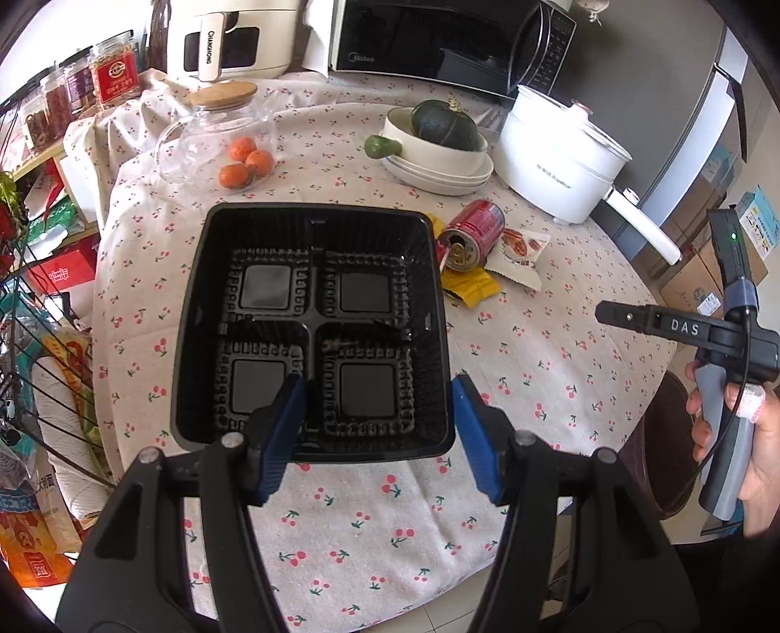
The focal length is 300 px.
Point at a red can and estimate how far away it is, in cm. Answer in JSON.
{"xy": [472, 233], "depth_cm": 27.1}
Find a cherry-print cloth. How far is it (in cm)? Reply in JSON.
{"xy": [359, 546], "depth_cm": 15.8}
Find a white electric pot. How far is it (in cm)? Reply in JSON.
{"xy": [551, 155], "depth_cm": 35.2}
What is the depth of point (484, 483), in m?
0.07
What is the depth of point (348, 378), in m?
0.14
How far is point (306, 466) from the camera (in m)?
0.18
